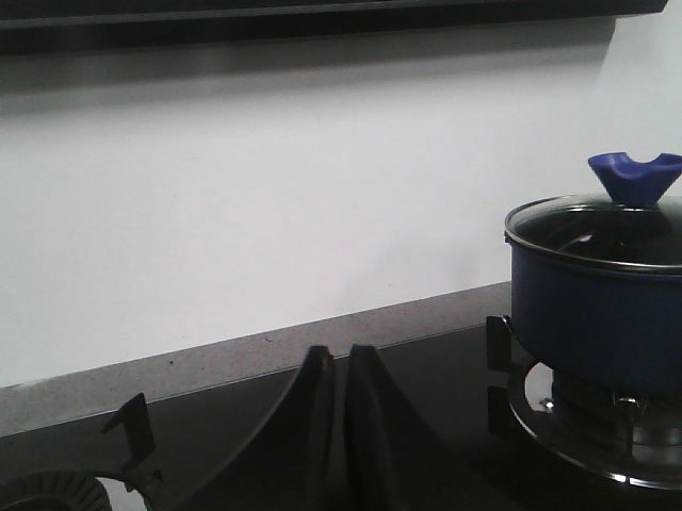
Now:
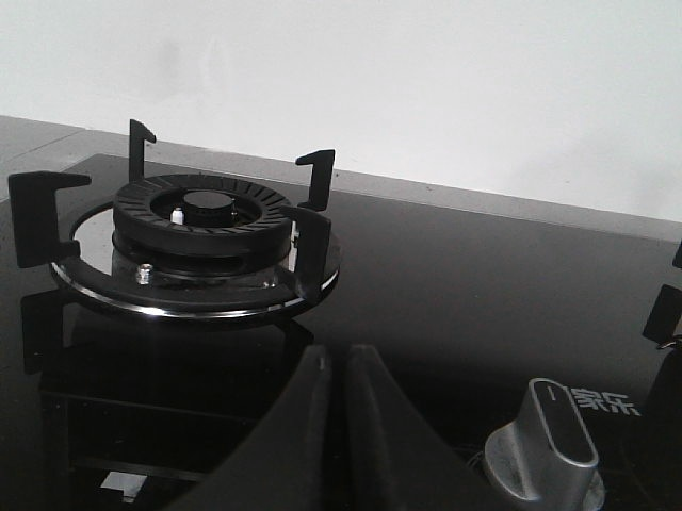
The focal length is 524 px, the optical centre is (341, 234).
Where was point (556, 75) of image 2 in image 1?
[345, 203]
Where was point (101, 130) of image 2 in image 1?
out of view
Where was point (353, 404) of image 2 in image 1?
on the gripper
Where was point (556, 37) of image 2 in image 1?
[332, 173]
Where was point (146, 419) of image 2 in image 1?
out of view
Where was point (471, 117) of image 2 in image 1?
[284, 261]
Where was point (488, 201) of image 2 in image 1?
[326, 333]
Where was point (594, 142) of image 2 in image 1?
[398, 245]
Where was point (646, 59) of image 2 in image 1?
[413, 167]
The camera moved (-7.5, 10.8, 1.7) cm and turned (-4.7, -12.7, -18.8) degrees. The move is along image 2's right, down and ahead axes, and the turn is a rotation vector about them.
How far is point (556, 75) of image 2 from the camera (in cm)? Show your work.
In image 1: (345, 203)
Lens distortion: small
Corrected for the turn = (345, 203) rotated by (4.7, 12.7, 18.8) degrees = (479, 181)
Disparity in y = 181 − 75 = 106 px
Pixels from centre = 181 − 234 = -53 px
Depth = (focal length × move down − pixels from centre × move ahead) ÷ disparity = (524 × 10.8 − (-53) × 1.7) ÷ 106 = (5659.2 − (-90.1)) ÷ 106 = 5749.3 ÷ 106 = 54.2 cm
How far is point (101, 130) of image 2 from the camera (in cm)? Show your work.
In image 1: out of view, so can't triangulate
Depth ≈ 58.4 cm
